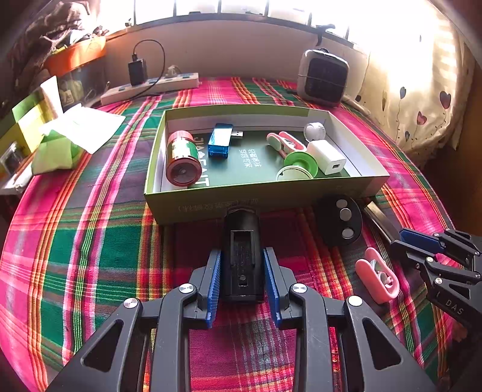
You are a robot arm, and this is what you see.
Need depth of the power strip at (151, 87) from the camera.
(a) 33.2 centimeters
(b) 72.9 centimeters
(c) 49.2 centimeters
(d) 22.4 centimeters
a
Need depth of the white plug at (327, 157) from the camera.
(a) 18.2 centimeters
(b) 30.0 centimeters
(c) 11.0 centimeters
a
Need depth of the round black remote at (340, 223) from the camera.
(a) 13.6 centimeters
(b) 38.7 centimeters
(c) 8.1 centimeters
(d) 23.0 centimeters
a
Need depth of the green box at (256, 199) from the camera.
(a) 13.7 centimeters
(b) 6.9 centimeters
a
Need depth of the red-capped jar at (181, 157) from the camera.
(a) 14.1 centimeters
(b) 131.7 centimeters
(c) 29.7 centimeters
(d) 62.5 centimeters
a
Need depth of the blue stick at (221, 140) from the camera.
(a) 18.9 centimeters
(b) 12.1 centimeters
a
